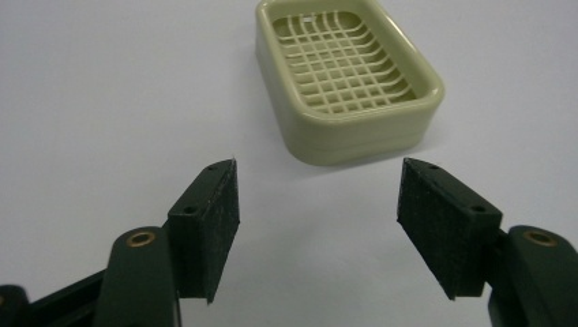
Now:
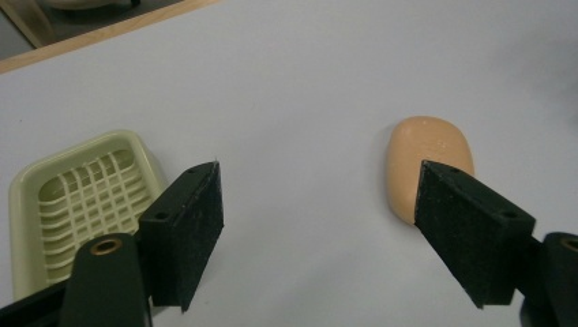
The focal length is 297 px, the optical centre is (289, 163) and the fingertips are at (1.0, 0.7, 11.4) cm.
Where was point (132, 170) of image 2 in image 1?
[357, 32]
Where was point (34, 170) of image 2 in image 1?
[274, 2]
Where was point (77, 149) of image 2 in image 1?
out of view
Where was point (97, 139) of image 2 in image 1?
out of view
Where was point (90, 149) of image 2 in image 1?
[322, 1]
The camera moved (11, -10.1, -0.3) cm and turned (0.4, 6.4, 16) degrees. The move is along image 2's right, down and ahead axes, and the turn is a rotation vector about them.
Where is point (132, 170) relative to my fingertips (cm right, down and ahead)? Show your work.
In image 1: (357, 32)
Lens distortion: small
Corrected for the turn = (357, 32) rotated by (-0.4, -6.4, -16) degrees = (286, 27)
Disparity in x = 286 − 132 = 154 px
Pixels from centre = 286 − 289 = -3 px
Depth = (focal length × move right − pixels from centre × move ahead) ÷ disparity = (297 × 11 − (-3) × (-0.3)) ÷ 154 = (3267 − 0.9) ÷ 154 = 3266.1 ÷ 154 = 21.2 cm
Right of the camera = (x − centre x) × depth ÷ focal length = (132 − 289) × 21.2 ÷ 297 = -11.2 cm
Down from the camera = (y − centre y) × depth ÷ focal length = (170 − 163) × 21.2 ÷ 297 = 0.5 cm
Offset = (right, down, depth) − fingertips = (-11.2, 0.5, 21.2) − (1.0, 0.7, 11.4) = (-12.2, -0.2, 9.8) cm
Between the fingers? no
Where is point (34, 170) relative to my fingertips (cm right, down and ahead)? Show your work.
In image 1: (274, 2)
Lens distortion: small
Corrected for the turn = (274, 2) rotated by (-0.4, -6.4, -16) degrees = (196, 17)
Disparity in x = 196 − 34 = 162 px
Pixels from centre = 196 − 289 = -93 px
Depth = (focal length × move right − pixels from centre × move ahead) ÷ disparity = (297 × 11 − (-93) × (-0.3)) ÷ 162 = (3267 − 27.9) ÷ 162 = 3239.1 ÷ 162 = 20.0 cm
Right of the camera = (x − centre x) × depth ÷ focal length = (34 − 289) × 20.0 ÷ 297 = -17.2 cm
Down from the camera = (y − centre y) × depth ÷ focal length = (170 − 163) × 20.0 ÷ 297 = 0.5 cm
Offset = (right, down, depth) − fingertips = (-17.2, 0.5, 20.0) − (1.0, 0.7, 11.4) = (-18.2, -0.2, 8.6) cm
Between the fingers? no
